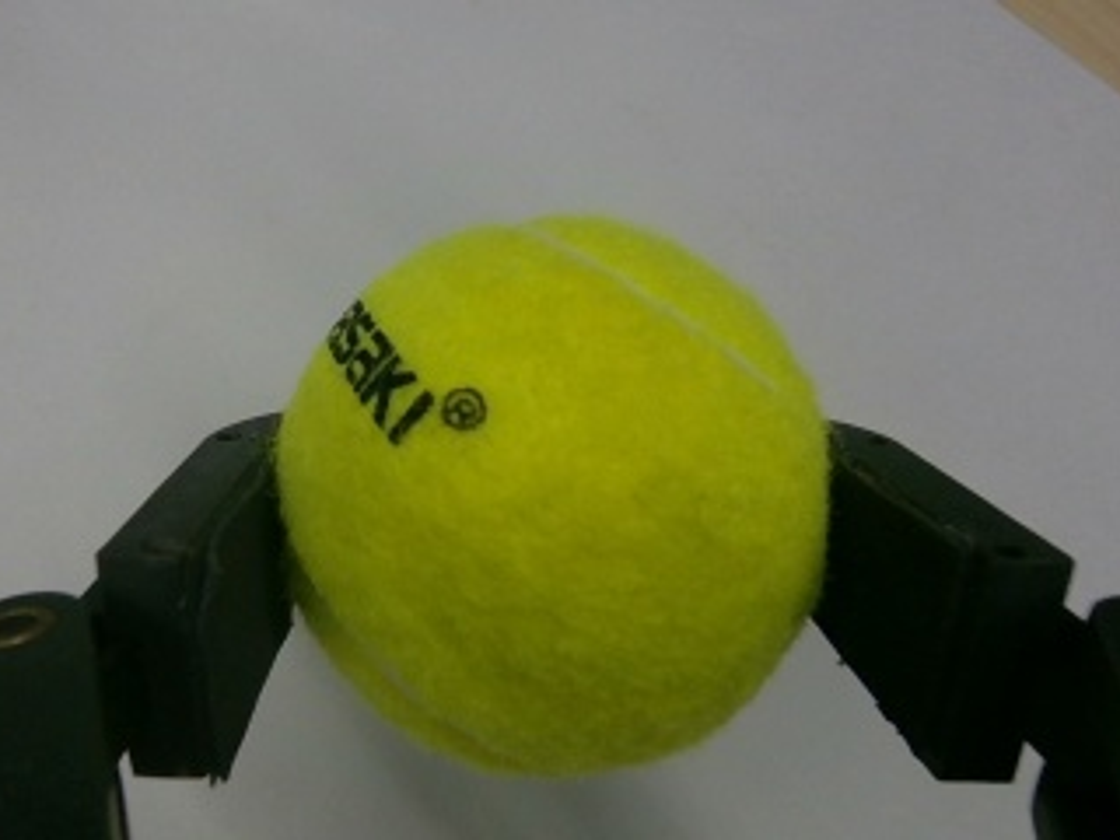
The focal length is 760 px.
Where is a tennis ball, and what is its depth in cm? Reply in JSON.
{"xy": [554, 449], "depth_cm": 6.9}
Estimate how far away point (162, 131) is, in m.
0.196
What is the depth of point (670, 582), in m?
0.069
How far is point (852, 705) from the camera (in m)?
0.164
